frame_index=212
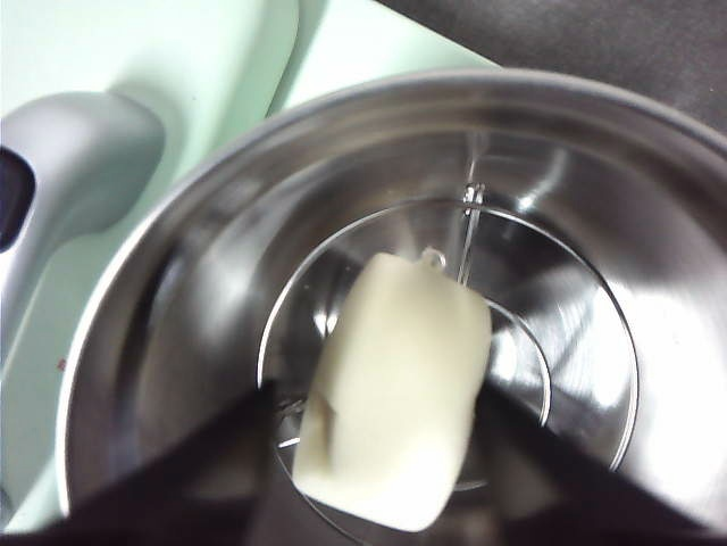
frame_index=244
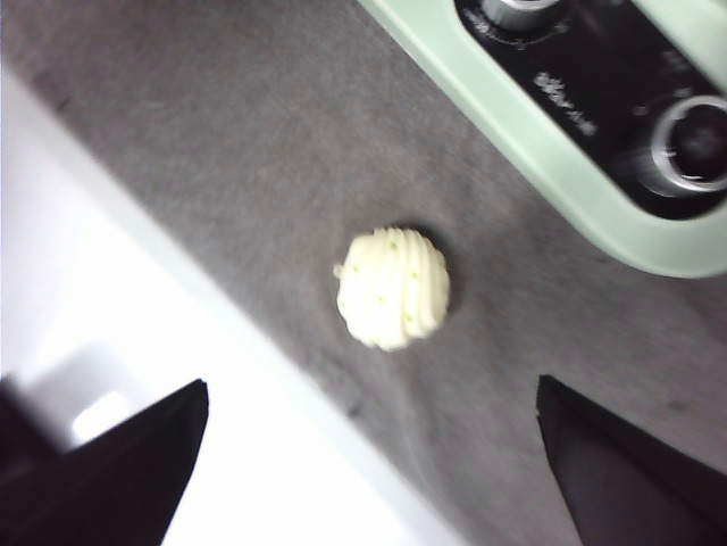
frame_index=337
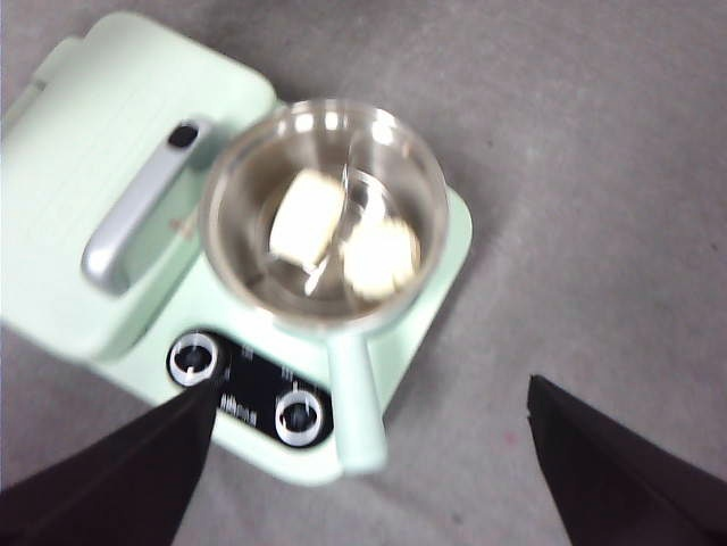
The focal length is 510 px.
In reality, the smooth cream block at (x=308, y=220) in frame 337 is 4 centimetres wide.
